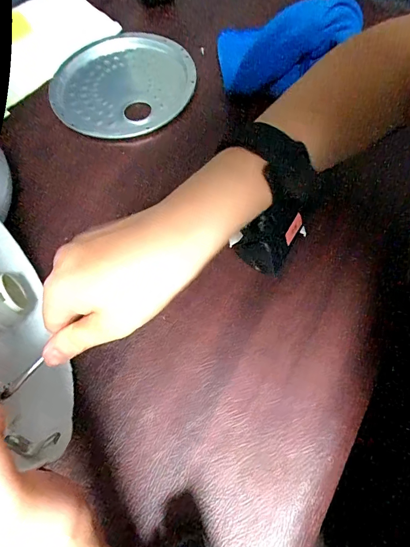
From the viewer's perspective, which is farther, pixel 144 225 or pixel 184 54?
pixel 184 54

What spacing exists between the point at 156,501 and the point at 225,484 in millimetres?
53

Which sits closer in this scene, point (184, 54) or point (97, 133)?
point (97, 133)

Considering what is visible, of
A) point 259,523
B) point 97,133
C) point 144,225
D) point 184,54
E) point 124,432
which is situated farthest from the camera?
point 184,54

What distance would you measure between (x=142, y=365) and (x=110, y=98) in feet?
1.106

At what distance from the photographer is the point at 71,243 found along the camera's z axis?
0.217 m

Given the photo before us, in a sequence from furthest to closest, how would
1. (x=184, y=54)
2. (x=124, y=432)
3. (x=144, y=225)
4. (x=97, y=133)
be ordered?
(x=184, y=54)
(x=97, y=133)
(x=124, y=432)
(x=144, y=225)

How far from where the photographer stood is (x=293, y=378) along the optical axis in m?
0.292

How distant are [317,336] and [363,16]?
0.356 metres

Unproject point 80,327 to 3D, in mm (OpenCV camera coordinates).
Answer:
(-77, 34, 214)

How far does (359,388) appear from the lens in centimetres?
29.4

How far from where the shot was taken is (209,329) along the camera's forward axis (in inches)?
12.26

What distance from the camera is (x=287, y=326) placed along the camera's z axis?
0.310m

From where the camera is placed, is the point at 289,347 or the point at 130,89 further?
the point at 130,89

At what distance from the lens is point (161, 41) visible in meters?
0.480

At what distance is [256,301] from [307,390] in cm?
8.6

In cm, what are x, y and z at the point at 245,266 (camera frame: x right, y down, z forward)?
(3.8, -0.6, 32.5)

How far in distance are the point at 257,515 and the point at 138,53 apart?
0.543m

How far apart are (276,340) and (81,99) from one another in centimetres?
38.2

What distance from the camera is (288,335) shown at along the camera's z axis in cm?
30.7

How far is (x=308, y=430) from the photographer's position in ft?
0.902

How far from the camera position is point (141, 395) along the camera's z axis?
0.960ft

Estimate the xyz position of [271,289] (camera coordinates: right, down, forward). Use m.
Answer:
(0.061, 0.015, 0.321)
